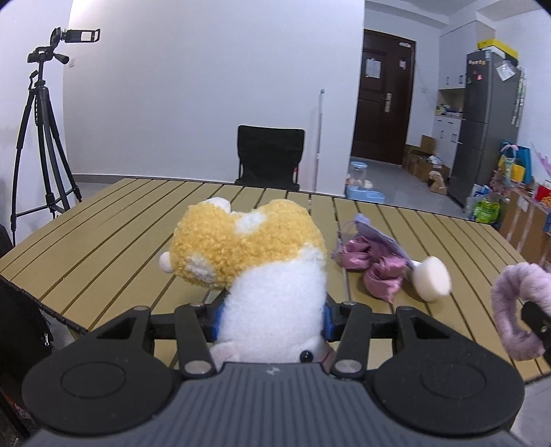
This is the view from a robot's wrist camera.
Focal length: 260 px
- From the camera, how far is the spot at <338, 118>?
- 1.639 m
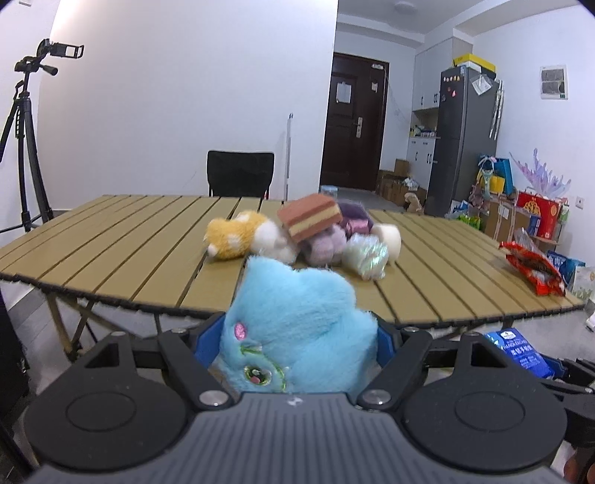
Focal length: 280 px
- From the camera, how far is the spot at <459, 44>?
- 2.402 m
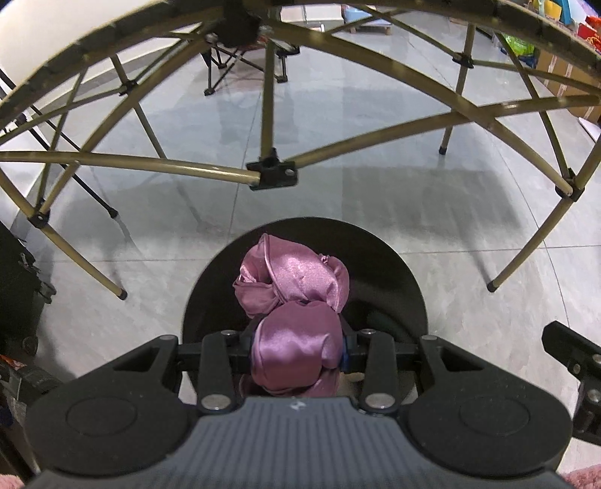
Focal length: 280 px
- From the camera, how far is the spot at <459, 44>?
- 1.375 m
